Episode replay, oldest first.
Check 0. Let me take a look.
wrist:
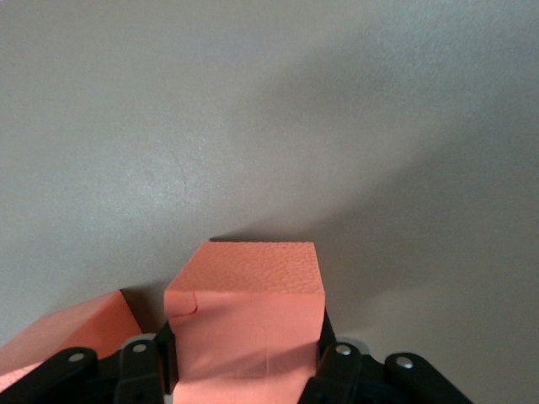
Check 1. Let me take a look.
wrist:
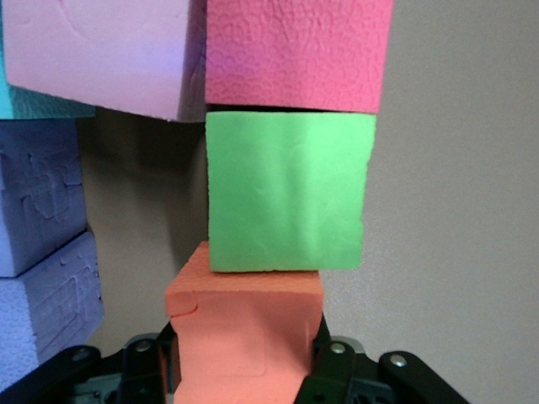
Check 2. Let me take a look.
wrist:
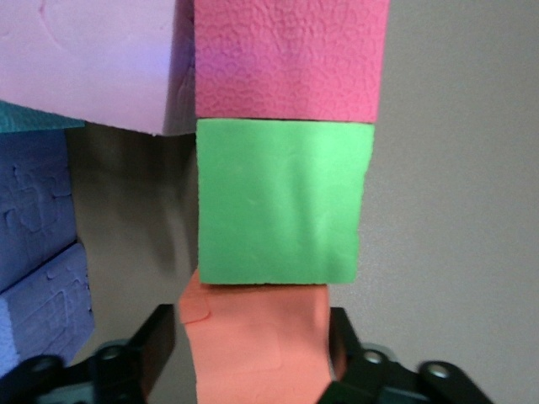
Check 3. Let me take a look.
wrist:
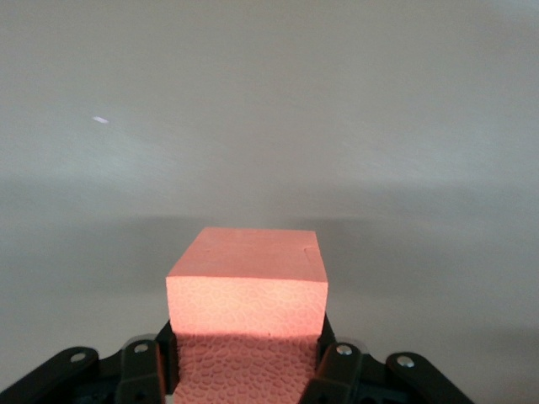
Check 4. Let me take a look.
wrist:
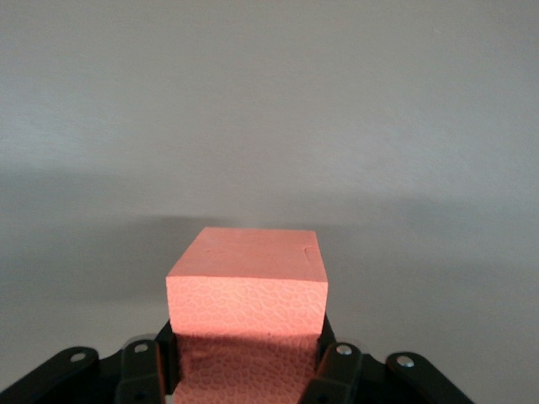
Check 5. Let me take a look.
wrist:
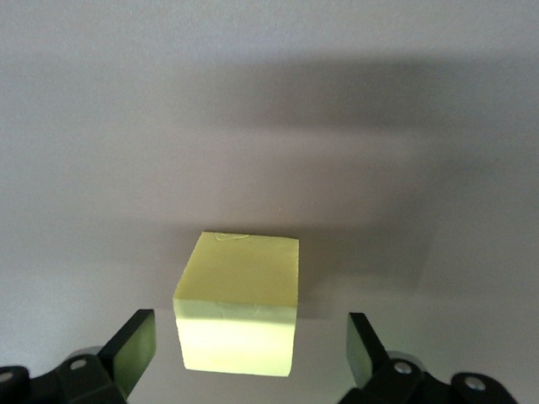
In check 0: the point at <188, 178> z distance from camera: 173 millimetres
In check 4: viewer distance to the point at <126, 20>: 250 millimetres
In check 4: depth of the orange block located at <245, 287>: 117 millimetres
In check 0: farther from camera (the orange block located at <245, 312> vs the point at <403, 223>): The point at <403, 223>
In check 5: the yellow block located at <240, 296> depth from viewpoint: 160 millimetres
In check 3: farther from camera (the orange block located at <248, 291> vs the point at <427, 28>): The point at <427, 28>
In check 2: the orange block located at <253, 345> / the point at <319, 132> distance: 87 millimetres
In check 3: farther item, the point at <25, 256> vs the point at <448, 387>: The point at <25, 256>
